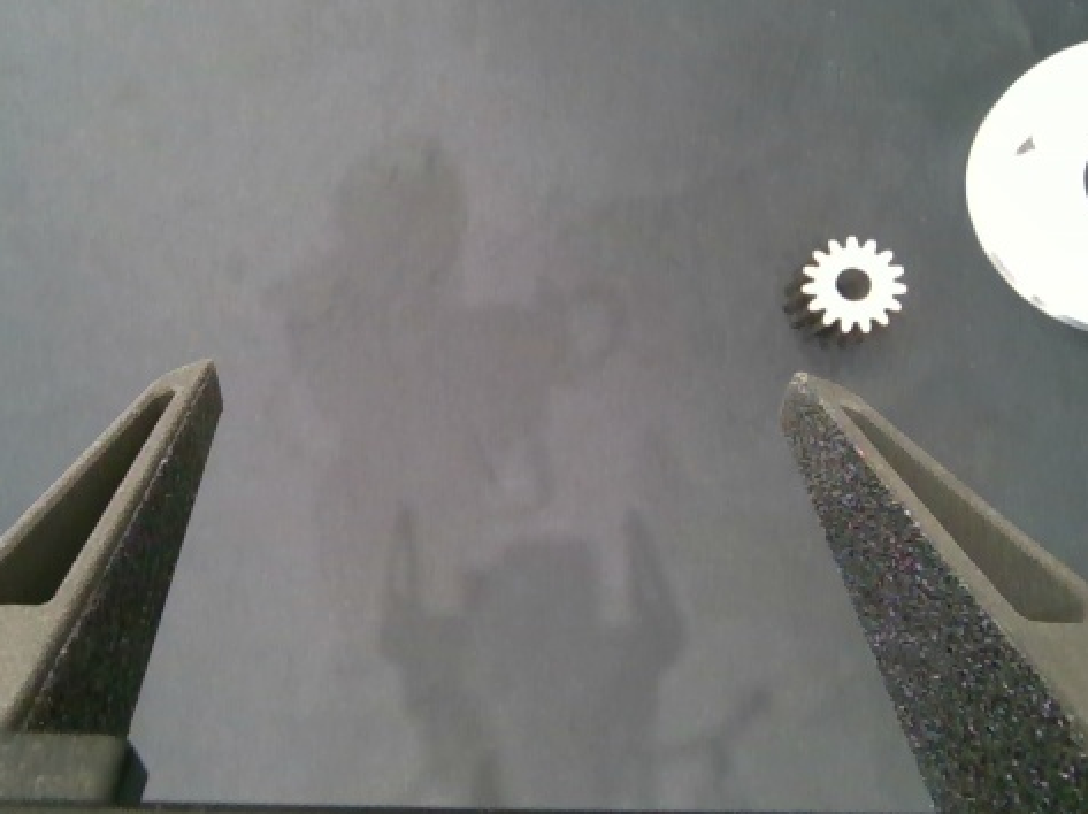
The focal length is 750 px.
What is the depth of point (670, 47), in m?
0.368
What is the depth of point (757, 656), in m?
0.327
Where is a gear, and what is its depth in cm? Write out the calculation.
Pixel: (836, 306)
Edge pixels: (798, 280), (903, 293)
Size in pixels = sqrt((903 - 798)**2 + (293 - 280)**2) = 106 px
Real size ~ 4.3 cm
Distance = focal length * real size / size in pixels = 750 * 4.3 / 106 = 30.4 cm
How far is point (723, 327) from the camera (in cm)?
34.7
